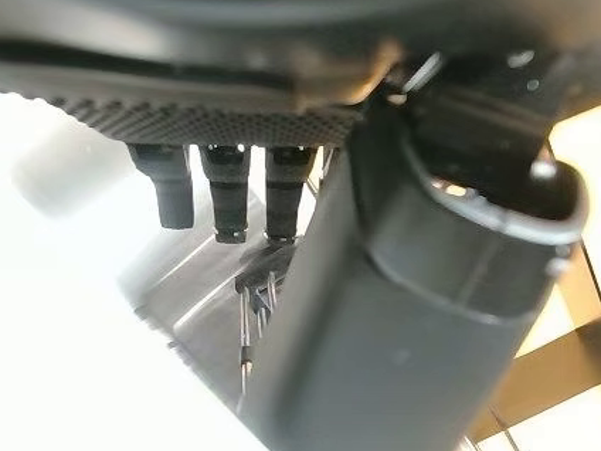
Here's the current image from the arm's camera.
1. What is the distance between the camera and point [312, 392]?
6.6 cm.
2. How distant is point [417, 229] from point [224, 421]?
5.3 cm.
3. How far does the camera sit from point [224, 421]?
7.8 cm.
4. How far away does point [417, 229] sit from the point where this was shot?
5.4 cm.
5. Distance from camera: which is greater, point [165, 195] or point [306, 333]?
Point [165, 195].
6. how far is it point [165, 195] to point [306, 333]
8.5 cm.
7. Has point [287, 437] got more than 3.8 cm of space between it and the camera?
Yes.
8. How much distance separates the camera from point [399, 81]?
5.7 cm.
